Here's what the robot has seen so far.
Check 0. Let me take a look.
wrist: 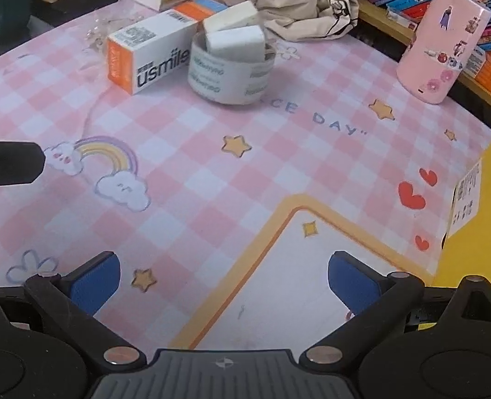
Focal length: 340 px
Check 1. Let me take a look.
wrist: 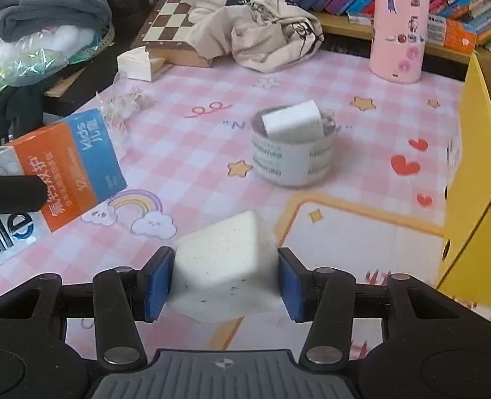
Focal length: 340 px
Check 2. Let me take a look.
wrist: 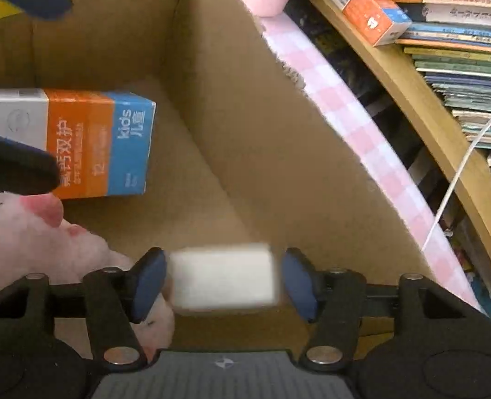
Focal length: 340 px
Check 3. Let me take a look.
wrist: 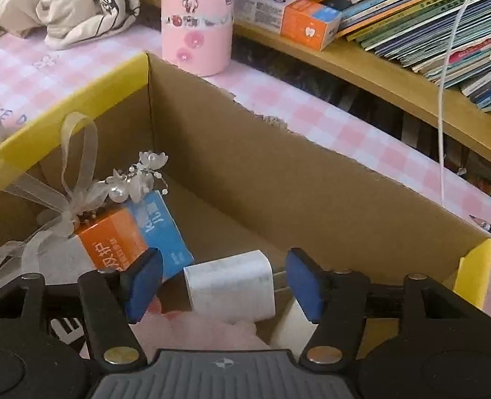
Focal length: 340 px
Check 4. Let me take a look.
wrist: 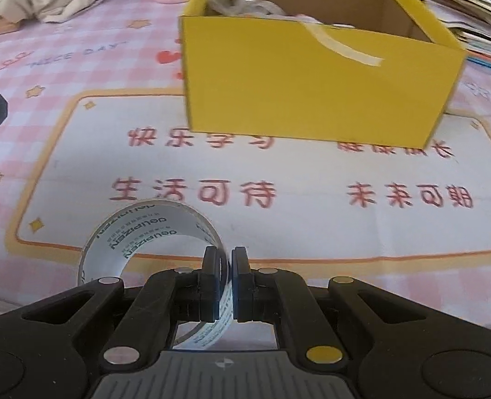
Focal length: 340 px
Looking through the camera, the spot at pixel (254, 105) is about 294 millimeters away.
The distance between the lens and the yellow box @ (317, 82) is 270 millimeters.
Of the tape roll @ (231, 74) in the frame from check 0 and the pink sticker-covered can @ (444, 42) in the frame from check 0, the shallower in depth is the tape roll.
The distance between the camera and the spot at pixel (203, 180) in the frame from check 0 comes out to 276 millimeters.
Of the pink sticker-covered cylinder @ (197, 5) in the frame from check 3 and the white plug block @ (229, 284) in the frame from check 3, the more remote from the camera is the pink sticker-covered cylinder.
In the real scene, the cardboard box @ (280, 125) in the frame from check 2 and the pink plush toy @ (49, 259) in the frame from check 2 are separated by 122 millimeters, point to point.
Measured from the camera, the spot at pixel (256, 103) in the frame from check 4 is 292 millimeters away.
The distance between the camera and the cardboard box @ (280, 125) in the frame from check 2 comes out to 168 millimeters.
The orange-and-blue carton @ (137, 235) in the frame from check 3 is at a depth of 195 millimeters.
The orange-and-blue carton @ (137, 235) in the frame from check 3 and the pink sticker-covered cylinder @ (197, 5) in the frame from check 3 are 255 millimeters apart.
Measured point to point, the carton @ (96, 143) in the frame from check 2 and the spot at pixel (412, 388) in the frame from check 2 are 169 millimeters apart.
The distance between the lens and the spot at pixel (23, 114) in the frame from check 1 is 490 millimeters.
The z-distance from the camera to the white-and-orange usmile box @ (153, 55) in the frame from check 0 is 300 millimeters.
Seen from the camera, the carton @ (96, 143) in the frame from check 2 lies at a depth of 164 millimeters.
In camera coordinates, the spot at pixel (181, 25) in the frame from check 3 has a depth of 337 millimeters.
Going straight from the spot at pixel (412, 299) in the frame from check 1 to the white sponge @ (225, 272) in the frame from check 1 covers 63 millimeters.
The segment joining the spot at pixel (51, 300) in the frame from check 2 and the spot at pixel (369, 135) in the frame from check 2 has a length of 326 millimeters.
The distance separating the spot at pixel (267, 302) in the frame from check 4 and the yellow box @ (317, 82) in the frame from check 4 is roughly 223 millimeters.
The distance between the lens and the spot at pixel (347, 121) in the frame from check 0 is 360 millimeters.
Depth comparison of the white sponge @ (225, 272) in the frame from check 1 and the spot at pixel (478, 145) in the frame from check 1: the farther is the spot at pixel (478, 145) in the frame from check 1.
